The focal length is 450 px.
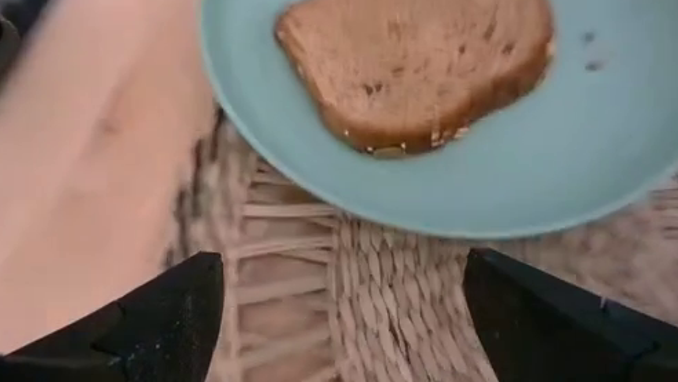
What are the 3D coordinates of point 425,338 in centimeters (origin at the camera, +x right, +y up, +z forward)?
(3.0, -5.2, 16.1)

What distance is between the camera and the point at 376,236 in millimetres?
172

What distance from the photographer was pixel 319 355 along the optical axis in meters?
0.161

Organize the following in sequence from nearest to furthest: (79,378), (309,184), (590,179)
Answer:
(79,378)
(309,184)
(590,179)

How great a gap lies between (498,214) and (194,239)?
114mm

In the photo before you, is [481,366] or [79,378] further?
[481,366]

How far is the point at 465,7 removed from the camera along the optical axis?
0.184m

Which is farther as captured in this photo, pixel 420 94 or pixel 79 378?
pixel 420 94

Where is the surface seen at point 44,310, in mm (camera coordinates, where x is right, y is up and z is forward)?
(-115, -47, 166)

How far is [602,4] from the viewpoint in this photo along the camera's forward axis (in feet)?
0.641

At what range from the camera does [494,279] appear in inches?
3.81

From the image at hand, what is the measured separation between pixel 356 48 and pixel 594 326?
5.36 inches

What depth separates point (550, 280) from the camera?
0.088m

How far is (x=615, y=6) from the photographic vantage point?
0.194 m

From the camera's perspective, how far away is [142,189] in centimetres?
18.2

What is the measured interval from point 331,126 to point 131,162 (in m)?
0.088

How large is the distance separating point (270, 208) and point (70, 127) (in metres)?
0.101
